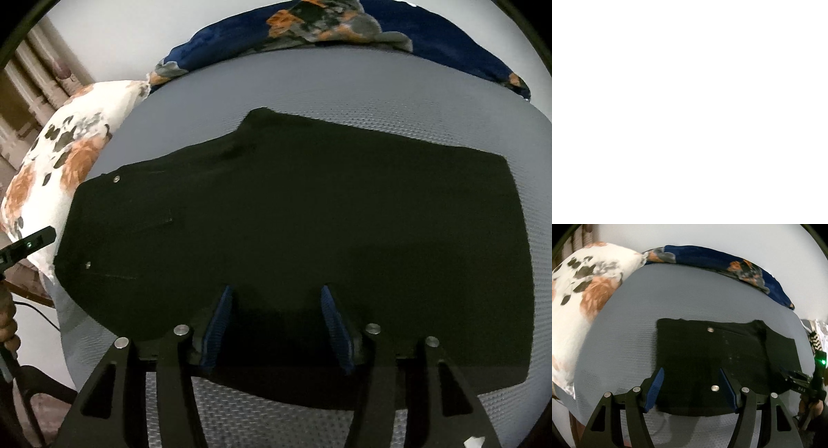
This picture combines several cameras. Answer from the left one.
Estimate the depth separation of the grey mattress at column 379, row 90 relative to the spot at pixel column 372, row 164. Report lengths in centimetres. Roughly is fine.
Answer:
5 cm
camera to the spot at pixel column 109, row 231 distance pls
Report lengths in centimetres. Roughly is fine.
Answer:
18 cm
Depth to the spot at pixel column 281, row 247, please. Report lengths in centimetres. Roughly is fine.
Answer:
14 cm
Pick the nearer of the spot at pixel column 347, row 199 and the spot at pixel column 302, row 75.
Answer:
the spot at pixel column 347, row 199
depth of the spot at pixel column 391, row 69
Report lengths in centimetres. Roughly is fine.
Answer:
22 cm
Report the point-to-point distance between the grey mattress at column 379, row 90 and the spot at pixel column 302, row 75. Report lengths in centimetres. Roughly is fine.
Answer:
12 cm
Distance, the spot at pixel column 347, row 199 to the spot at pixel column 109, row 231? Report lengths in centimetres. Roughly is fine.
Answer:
24 cm
